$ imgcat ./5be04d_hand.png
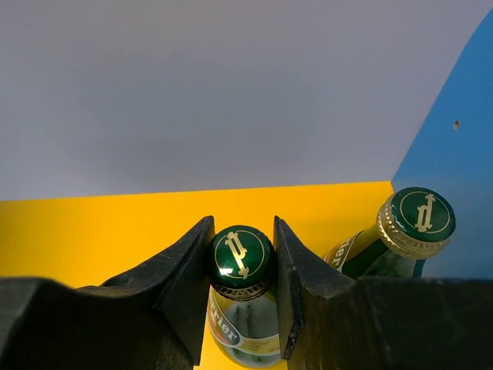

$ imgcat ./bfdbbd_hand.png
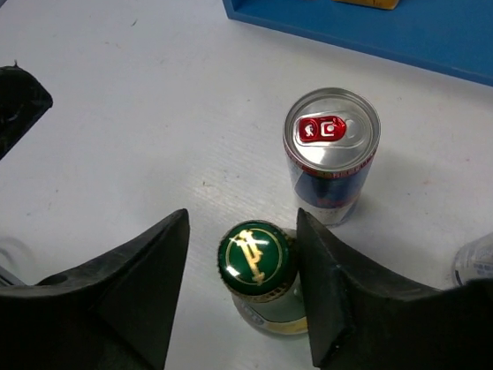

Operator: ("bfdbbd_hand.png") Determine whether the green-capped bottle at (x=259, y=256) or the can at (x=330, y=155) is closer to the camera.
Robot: The green-capped bottle
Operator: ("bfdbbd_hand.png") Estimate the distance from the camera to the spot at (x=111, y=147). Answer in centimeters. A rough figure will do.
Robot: Around 37 cm
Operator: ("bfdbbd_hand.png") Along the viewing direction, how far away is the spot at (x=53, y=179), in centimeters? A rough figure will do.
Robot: Around 37 cm
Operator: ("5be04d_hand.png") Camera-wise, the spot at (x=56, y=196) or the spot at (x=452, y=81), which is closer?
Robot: The spot at (x=452, y=81)
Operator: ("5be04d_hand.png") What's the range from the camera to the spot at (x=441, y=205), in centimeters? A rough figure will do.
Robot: Around 12 cm
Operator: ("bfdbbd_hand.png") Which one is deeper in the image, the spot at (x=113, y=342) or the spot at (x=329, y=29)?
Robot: The spot at (x=329, y=29)
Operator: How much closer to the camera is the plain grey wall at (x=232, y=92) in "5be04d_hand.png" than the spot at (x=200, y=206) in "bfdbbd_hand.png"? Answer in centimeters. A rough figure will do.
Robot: 7 cm
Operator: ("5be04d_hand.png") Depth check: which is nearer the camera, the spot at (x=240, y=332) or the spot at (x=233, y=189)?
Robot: The spot at (x=240, y=332)
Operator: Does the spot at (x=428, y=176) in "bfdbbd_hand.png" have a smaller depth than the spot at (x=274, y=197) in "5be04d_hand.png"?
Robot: Yes
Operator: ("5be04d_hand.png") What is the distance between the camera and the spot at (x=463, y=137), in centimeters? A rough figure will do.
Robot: Around 22 cm
